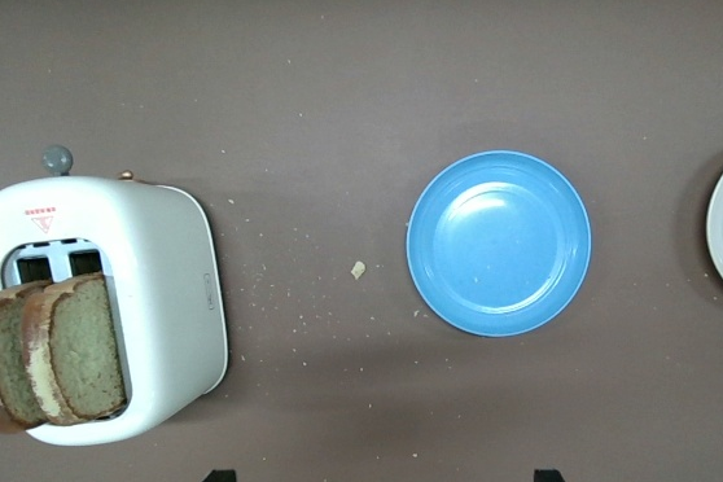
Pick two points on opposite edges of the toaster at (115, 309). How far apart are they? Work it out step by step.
Real size ≈ 21.4 cm
Endpoints: (92, 177), (137, 433)
Size in pixels = √((137 - 92)² + (433 - 177)²) = 260 px
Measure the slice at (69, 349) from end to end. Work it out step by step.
Real size ≈ 10.5 cm
Endpoints: (58, 284), (82, 421)
Size in pixels = √((82 - 58)² + (421 - 284)²) = 139 px
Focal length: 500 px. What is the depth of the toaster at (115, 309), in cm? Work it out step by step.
Depth = focal length · real size / size in pixels = 500 · 21.4 / 260 = 41.2 cm
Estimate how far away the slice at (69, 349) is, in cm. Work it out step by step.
Depth = focal length · real size / size in pixels = 500 · 10.5 / 139 = 37.8 cm
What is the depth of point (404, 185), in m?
0.554
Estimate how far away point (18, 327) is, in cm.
36.8
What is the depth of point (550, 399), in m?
0.584
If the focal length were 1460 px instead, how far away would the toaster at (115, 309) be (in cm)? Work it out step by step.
Depth = focal length · real size / size in pixels = 1460 · 21.4 / 260 = 120.2 cm
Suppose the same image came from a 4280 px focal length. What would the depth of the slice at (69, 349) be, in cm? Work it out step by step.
Depth = focal length · real size / size in pixels = 4280 · 10.5 / 139 = 323.3 cm
